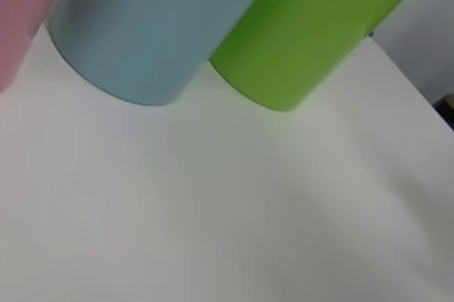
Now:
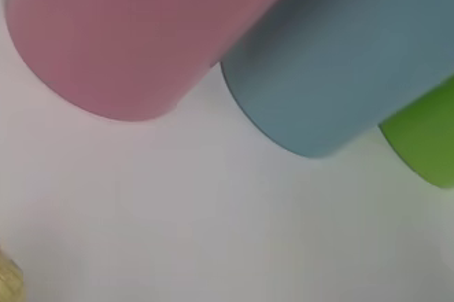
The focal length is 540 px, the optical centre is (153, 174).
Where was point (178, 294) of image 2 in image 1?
[46, 243]
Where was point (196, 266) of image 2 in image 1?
[59, 216]
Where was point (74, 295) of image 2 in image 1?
out of view
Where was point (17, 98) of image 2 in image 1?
out of view
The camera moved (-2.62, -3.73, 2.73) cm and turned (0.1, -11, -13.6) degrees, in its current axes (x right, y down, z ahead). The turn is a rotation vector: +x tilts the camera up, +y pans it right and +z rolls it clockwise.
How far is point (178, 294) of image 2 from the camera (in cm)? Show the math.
Match in image 1: (46, 243)
Lens distortion: small
Corrected for the turn = (46, 243) rotated by (-0.1, 11, 13.6) degrees = (137, 228)
Shift in y = 228 - 294 = -66 px
Pixels from centre = 228 - 174 = 54 px
Depth = (focal length × move down - pixels from centre × move ahead) / shift = (540 × (-3.73) - 54 × 2.73) / (-66) = (-2014.2 - 147.42) / (-66) = -2161.62 / (-66) = 32.8 cm
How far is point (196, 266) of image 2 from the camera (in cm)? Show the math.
Match in image 1: (59, 216)
Lens distortion: small
Corrected for the turn = (59, 216) rotated by (-0.1, 11, 13.6) degrees = (155, 205)
Shift in y = 205 - 266 = -61 px
Pixels from centre = 205 - 174 = 31 px
Depth = (focal length × move down - pixels from centre × move ahead) / shift = (540 × (-3.73) - 31 × 2.73) / (-61) = (-2014.2 - 84.63) / (-61) = -2098.83 / (-61) = 34.4 cm
